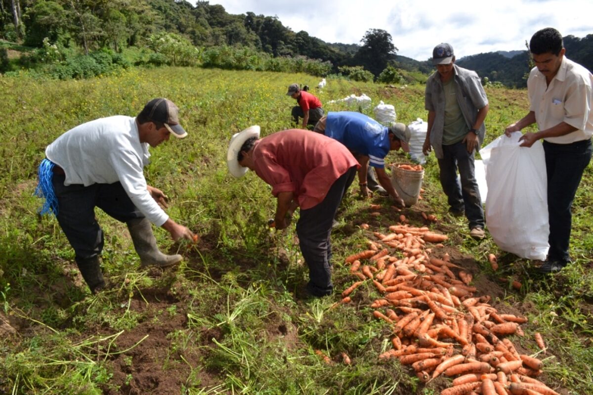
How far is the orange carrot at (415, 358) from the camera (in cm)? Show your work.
Edges: (399, 361), (435, 354)
Actual size ≈ 24.2 cm
Apparent size = √((435 - 399)² + (361 - 354)²) = 37 px
Focal length ≈ 370 px
Distance from the camera = focal length × actual size / apparent size = 370 × 24.2 / 37 = 242.0 cm
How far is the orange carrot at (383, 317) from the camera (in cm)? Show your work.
Edges: (372, 312), (393, 322)
Actual size ≈ 17.4 cm
Apparent size = √((393 - 372)² + (322 - 312)²) = 23 px
Distance from the camera = focal length × actual size / apparent size = 370 × 17.4 / 23 = 279.9 cm
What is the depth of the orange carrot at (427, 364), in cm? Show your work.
Edges: (412, 368), (442, 359)
Actual size ≈ 20.0 cm
Apparent size = √((442 - 412)² + (368 - 359)²) = 31 px
Distance from the camera = focal length × actual size / apparent size = 370 × 20.0 / 31 = 238.7 cm
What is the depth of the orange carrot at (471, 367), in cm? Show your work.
Edges: (444, 372), (492, 368)
Actual size ≈ 31.4 cm
Apparent size = √((492 - 444)² + (372 - 368)²) = 48 px
Distance from the camera = focal length × actual size / apparent size = 370 × 31.4 / 48 = 242.0 cm
